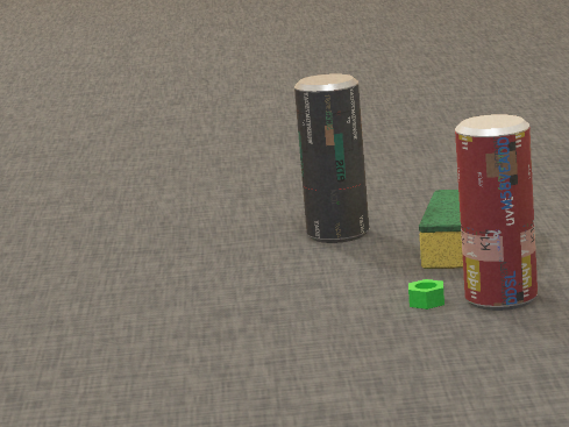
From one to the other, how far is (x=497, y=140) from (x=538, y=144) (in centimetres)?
52.1

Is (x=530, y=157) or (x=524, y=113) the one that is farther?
(x=524, y=113)

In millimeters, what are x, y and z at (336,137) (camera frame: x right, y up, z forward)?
(43, 62, 1408)

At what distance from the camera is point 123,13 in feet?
9.185

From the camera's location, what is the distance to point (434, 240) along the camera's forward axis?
4.379 feet

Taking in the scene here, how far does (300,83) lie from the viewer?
1.415 m

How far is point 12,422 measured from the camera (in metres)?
1.108

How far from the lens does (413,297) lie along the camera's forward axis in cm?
125.5

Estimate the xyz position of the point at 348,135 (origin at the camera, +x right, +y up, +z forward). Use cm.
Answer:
(5.2, 6.4, 141.1)

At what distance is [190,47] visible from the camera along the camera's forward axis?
7.985 feet

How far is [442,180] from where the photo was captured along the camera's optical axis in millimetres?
1602

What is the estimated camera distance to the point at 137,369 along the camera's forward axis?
118.3 cm

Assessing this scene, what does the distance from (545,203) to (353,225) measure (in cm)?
18.5

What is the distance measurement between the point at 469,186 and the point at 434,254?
0.133m

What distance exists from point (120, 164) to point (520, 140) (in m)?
0.661
